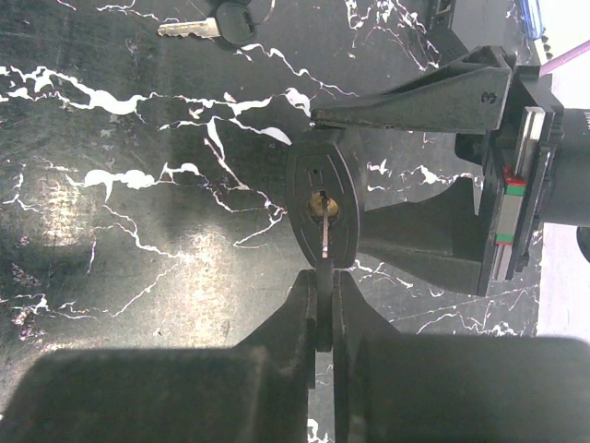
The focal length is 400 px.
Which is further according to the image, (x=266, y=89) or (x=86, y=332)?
(x=266, y=89)

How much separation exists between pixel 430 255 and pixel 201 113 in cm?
13.3

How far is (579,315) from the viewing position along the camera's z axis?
0.554 metres

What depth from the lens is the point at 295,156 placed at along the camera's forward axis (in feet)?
0.528

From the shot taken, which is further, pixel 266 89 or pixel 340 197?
pixel 266 89

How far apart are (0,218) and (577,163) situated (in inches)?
9.19

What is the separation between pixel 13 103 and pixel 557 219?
235 millimetres

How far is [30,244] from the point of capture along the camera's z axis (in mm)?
165

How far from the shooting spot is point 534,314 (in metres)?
0.576

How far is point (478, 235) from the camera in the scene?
191 mm

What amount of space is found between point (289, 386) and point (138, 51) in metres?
0.184

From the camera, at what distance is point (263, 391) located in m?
0.034

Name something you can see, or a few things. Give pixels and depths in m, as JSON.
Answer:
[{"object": "brass keyhole", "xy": [316, 205], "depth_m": 0.165}]

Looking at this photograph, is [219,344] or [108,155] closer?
[108,155]

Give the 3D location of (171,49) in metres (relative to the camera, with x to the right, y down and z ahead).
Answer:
(-0.059, -0.082, 0.197)

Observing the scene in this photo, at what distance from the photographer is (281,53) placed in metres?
0.240

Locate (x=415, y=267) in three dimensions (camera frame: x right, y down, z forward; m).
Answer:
(0.058, 0.022, 0.186)

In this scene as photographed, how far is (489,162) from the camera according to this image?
0.180m
